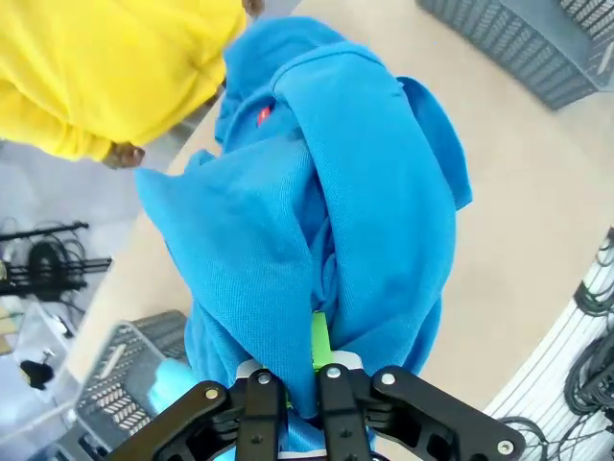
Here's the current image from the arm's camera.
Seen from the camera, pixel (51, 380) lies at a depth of 151 centimetres.
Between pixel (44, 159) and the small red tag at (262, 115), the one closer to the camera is the small red tag at (262, 115).
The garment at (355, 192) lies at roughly 13 centimetres from the camera.
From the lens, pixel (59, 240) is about 154 centimetres away.
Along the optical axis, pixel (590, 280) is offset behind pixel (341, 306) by 39 centimetres.
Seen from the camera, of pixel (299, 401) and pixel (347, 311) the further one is pixel (347, 311).
